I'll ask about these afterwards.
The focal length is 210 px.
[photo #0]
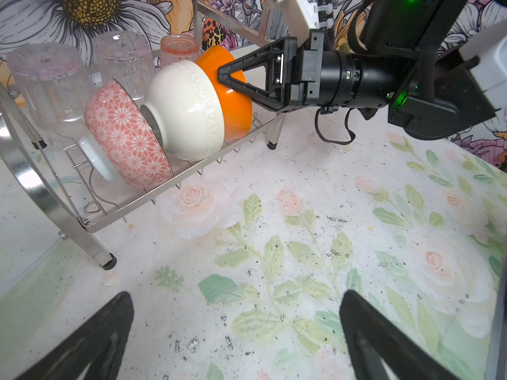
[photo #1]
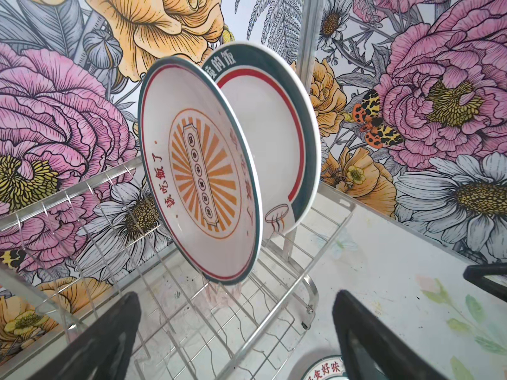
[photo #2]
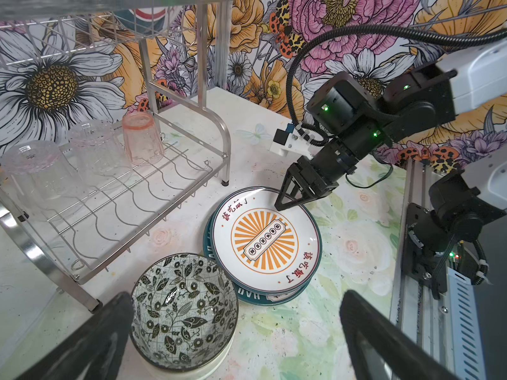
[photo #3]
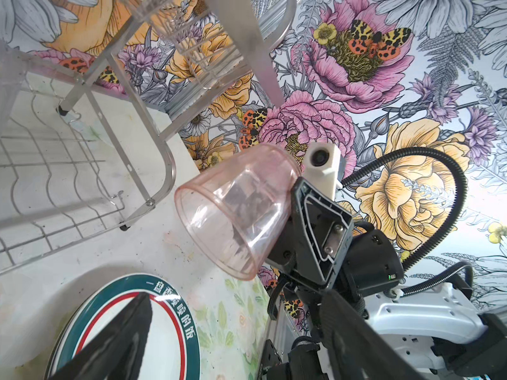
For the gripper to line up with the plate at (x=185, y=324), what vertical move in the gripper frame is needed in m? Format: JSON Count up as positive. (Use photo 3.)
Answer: {"up_m": -0.262}
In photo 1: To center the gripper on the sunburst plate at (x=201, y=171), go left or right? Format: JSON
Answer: {"result": "left"}
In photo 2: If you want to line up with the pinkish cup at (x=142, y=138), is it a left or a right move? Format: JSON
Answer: {"result": "left"}
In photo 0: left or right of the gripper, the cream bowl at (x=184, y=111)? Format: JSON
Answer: {"result": "left"}
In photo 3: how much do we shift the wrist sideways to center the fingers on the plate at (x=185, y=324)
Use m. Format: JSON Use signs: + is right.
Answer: {"right_m": -0.082}
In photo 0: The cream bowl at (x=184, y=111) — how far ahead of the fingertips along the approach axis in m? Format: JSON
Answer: {"result_m": 0.168}
